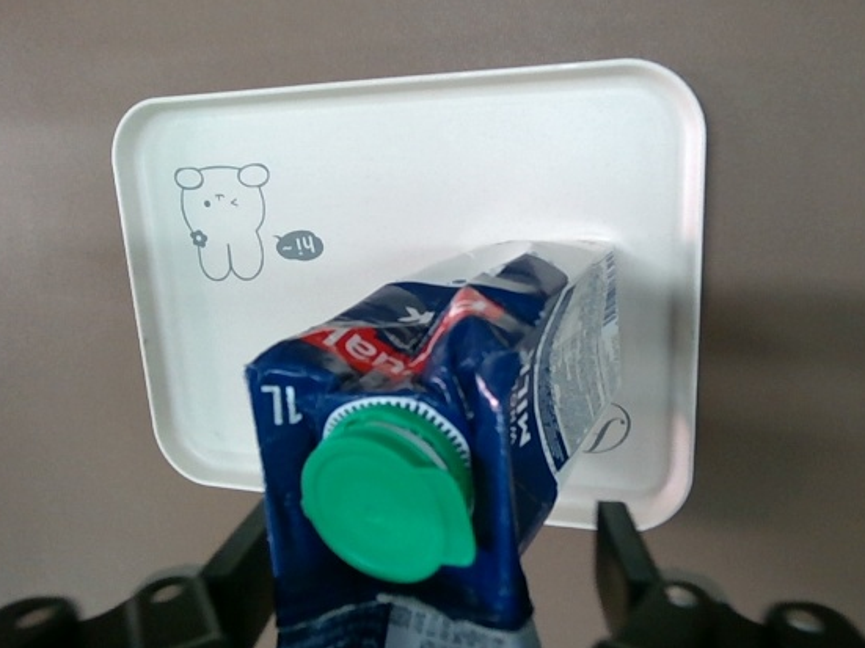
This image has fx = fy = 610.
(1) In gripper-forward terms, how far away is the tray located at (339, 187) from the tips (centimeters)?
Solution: about 15.9 cm
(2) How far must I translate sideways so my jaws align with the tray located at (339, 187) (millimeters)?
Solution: left by 64 mm
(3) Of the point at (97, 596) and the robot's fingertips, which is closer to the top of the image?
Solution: the robot's fingertips
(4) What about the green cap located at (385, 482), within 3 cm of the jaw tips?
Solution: no
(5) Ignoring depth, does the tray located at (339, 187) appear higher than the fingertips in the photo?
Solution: yes
